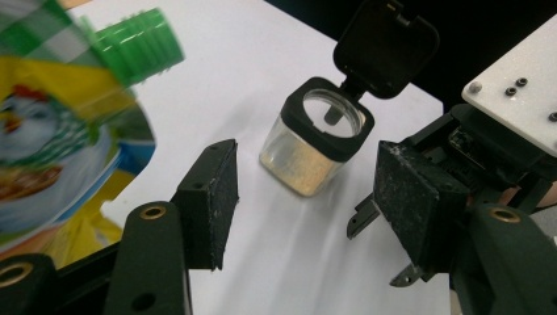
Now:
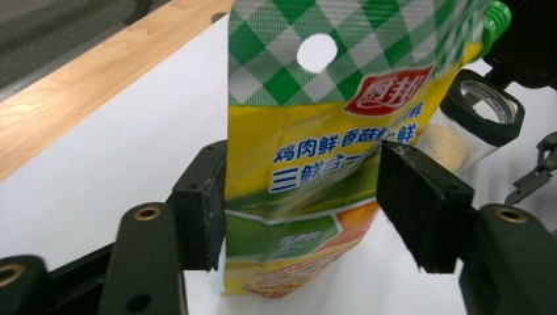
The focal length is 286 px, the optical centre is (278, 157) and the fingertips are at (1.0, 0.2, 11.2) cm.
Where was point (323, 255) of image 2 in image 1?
out of view
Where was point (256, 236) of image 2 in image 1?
out of view
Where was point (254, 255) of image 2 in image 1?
out of view
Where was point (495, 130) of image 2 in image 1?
[331, 144]
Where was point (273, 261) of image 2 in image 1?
out of view
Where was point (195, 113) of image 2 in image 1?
out of view
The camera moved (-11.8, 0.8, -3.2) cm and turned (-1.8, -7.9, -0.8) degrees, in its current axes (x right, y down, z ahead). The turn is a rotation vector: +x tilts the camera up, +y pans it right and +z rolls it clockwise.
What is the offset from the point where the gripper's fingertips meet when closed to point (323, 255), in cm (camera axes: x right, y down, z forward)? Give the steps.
In image 1: out of view, so can't triangulate
Estimated depth ≈ 16.6 cm
Right of the camera = (x - centre x) * depth / focal length = (323 - 278) * 16.6 / 286 = 2.6 cm
Down from the camera = (y - centre y) * depth / focal length = (255 - 157) * 16.6 / 286 = 5.7 cm
Offset = (right, down, depth) - fingertips = (2.6, 5.7, 16.6) - (1.0, 0.2, 11.2) = (1.6, 5.5, 5.4) cm
Between the fingers? no
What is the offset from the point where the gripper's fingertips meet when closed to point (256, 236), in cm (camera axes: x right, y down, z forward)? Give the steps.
In image 1: out of view, so can't triangulate
Estimated depth ≈ 11.0 cm
Right of the camera = (x - centre x) * depth / focal length = (256 - 278) * 11.0 / 286 = -0.8 cm
Down from the camera = (y - centre y) * depth / focal length = (236 - 157) * 11.0 / 286 = 3.0 cm
Offset = (right, down, depth) - fingertips = (-0.8, 3.0, 11.0) - (1.0, 0.2, 11.2) = (-1.8, 2.8, -0.2) cm
Between the fingers? no
